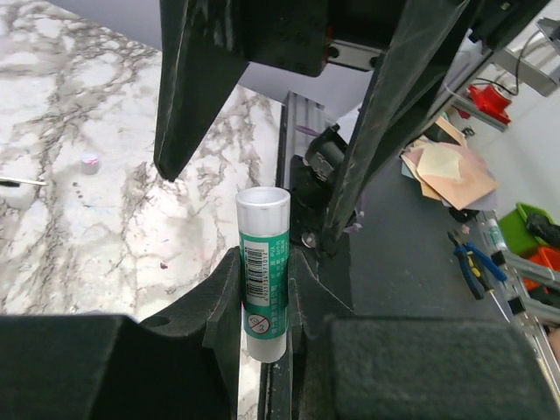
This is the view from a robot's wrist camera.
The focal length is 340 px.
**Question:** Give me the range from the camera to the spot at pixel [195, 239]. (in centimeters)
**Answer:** About 46.7 centimeters from the camera.

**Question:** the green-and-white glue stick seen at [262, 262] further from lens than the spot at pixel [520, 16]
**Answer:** No.

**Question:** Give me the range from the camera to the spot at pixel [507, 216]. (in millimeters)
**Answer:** 2182 millimeters, roughly.

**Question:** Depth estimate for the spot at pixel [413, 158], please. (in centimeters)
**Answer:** Looks like 81.7 centimeters.

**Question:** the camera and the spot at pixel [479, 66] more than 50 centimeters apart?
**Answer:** Yes.

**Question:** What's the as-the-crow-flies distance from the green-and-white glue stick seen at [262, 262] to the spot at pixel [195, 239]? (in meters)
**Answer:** Looks like 0.359 meters.

